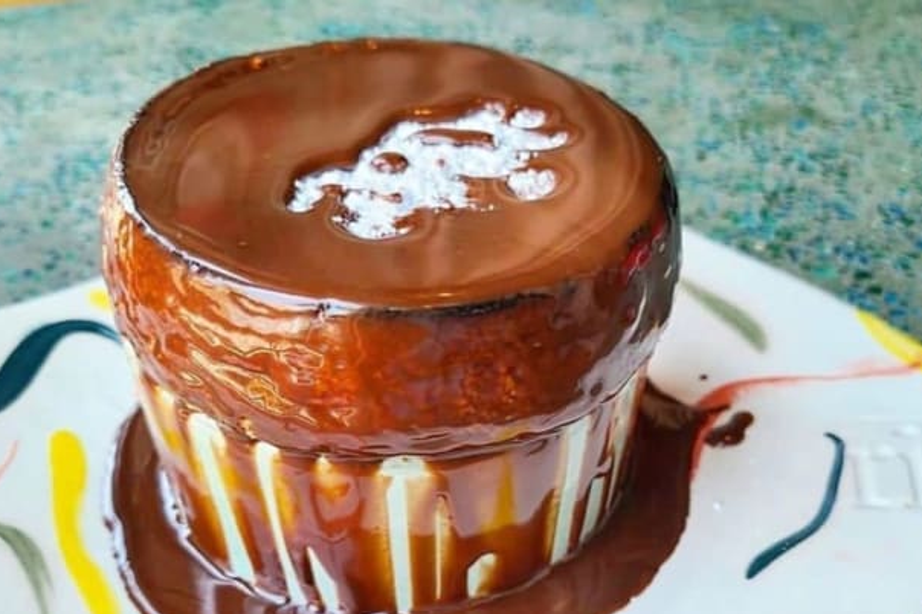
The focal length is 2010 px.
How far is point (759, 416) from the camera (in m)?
0.40
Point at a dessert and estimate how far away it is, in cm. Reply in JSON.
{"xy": [388, 315], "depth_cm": 32.1}
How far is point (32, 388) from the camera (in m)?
0.41
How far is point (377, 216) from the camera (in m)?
0.34
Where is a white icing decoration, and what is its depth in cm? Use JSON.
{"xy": [432, 168], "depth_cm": 35.7}
